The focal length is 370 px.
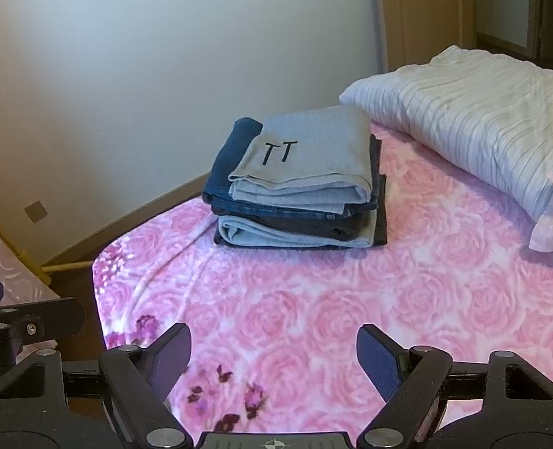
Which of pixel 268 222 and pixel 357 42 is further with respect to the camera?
pixel 357 42

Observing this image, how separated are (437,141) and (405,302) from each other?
1.363ft

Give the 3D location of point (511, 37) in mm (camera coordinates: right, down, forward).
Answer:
(1891, -1541, 2281)

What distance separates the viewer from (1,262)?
105.3 centimetres

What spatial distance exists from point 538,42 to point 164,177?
9.508ft

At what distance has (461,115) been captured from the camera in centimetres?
71.1

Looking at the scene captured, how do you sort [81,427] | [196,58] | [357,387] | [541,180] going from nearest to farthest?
[81,427], [357,387], [541,180], [196,58]

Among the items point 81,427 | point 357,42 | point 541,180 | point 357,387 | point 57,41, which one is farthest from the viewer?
point 357,42

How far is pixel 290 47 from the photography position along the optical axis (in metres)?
1.480

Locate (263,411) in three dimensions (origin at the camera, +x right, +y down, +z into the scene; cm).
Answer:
(-1.7, 24.5, 44.6)

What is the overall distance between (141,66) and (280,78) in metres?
0.603

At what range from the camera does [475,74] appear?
2.701 feet

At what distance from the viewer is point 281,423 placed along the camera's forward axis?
430 mm

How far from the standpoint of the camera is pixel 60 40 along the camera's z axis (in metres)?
1.039

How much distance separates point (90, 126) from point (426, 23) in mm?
1691

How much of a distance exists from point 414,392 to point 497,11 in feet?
10.870

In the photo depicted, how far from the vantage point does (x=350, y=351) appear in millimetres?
495

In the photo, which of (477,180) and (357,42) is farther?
(357,42)

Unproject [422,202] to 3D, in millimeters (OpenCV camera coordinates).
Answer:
(286, -45, 688)

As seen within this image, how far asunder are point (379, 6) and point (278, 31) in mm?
525

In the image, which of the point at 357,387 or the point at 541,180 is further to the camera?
the point at 541,180

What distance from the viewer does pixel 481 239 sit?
23.44 inches

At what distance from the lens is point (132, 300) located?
0.606m
